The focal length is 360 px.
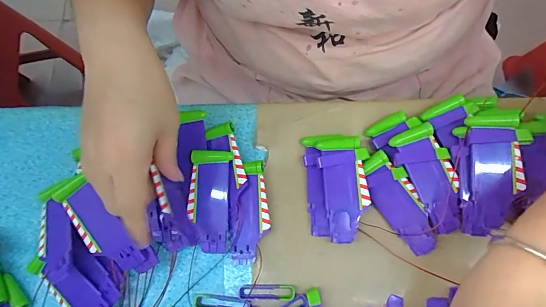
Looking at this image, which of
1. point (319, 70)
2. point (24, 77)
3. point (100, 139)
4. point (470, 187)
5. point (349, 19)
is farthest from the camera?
point (24, 77)

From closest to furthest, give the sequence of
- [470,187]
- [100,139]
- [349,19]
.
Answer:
1. [100,139]
2. [349,19]
3. [470,187]

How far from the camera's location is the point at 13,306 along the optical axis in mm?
311

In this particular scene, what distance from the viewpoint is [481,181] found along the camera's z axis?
298 mm

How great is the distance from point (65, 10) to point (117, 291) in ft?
4.920

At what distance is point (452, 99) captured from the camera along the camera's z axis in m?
0.322

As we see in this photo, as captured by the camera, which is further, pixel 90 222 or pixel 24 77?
pixel 24 77

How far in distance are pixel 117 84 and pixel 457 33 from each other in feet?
1.021

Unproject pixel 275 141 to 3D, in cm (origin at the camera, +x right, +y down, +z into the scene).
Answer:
(0.3, -1.1, 34.5)

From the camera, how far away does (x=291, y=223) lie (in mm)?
324

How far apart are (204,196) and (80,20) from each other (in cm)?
18.1

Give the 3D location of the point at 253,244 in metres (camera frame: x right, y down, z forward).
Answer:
(-0.017, 0.080, 0.317)

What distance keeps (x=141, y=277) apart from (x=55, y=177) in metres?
0.132

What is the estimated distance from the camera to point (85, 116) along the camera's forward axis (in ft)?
0.845

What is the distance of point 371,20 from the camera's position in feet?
0.880

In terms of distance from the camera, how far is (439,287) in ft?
1.004

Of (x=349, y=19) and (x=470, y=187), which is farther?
(x=470, y=187)

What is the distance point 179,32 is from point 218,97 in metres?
0.104

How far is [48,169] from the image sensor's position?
355mm

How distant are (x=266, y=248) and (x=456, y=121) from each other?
0.200m

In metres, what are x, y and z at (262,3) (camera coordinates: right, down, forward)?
(-0.008, -0.115, 0.280)

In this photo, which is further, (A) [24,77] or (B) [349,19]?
(A) [24,77]

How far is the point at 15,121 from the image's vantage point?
37.1 centimetres
